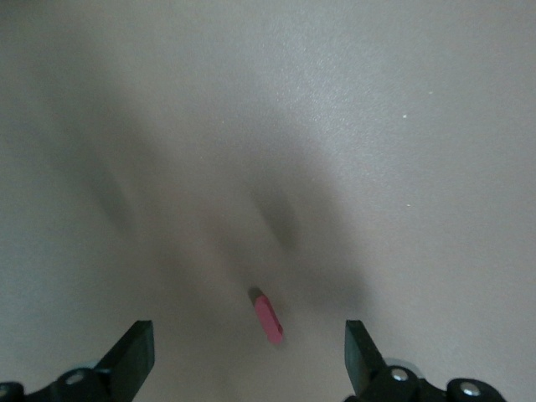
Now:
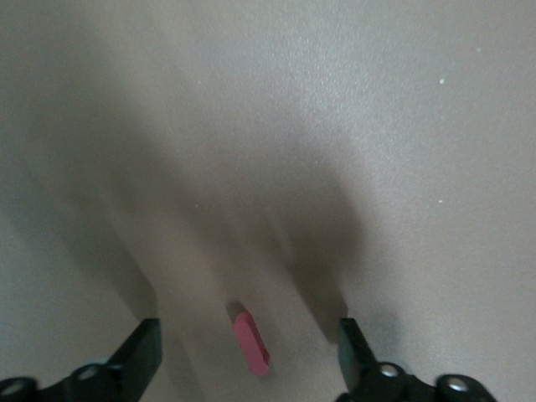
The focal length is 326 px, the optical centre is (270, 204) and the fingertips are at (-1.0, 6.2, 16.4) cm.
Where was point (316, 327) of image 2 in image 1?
[319, 305]
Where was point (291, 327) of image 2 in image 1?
[298, 306]
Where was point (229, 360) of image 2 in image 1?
[252, 334]
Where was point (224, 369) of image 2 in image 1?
[247, 341]
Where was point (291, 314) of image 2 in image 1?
[299, 296]
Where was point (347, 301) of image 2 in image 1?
[342, 284]
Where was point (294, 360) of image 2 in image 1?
[302, 331]
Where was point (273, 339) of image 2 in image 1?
[285, 315]
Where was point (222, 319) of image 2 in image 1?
[243, 301]
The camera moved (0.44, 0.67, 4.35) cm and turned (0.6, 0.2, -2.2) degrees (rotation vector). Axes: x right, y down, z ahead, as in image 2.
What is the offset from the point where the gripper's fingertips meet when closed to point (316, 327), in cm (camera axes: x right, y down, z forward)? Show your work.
Match in image 1: (319, 305)
Lens distortion: small
With the camera's turn undone = (319, 305) rotated by (-0.6, -0.2, 2.2) degrees = (314, 310)
Shift in y = 310 - 327 = -17 px
Pixels from centre = 310 - 204 = 106 px
Depth = (focal length · move down - pixels from centre · move ahead) / shift = (326 · 0.67 - 106 · 4.35) / (-17) = (218.42 - 461.1) / (-17) = -242.68 / (-17) = 14.3 cm
Right of the camera = (x - centre x) · depth / focal length = (316 - 270) · 14.3 / 326 = 2.0 cm
Down from the camera = (y - centre y) · depth / focal length = (327 - 204) · 14.3 / 326 = 5.4 cm
From the fingertips = (right, down, depth) - fingertips = (2.0, 5.4, 14.3) - (-1.0, 6.2, 16.4) = (3.0, -0.8, -2.1) cm
If I closed now, would that point be between the fingertips? maybe
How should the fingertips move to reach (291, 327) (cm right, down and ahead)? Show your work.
Match in image 1: (298, 306)
Lens distortion: small
With the camera's turn undone = (298, 306) rotated by (-0.6, -0.2, 2.2) degrees = (293, 311)
Shift in y = 311 - 327 = -16 px
Pixels from centre = 311 - 204 = 107 px
Depth = (focal length · move down - pixels from centre · move ahead) / shift = (326 · 0.67 - 107 · 4.35) / (-16) = (218.42 - 465.45) / (-16) = -247.03 / (-16) = 15.4 cm
Right of the camera = (x - centre x) · depth / focal length = (291 - 270) · 15.4 / 326 = 1.0 cm
Down from the camera = (y - centre y) · depth / focal length = (327 - 204) · 15.4 / 326 = 5.8 cm
From the fingertips = (right, down, depth) - fingertips = (1.0, 5.8, 15.4) - (-1.0, 6.2, 16.4) = (2.0, -0.4, -1.0) cm
If I closed now, would that point be between the fingertips? maybe
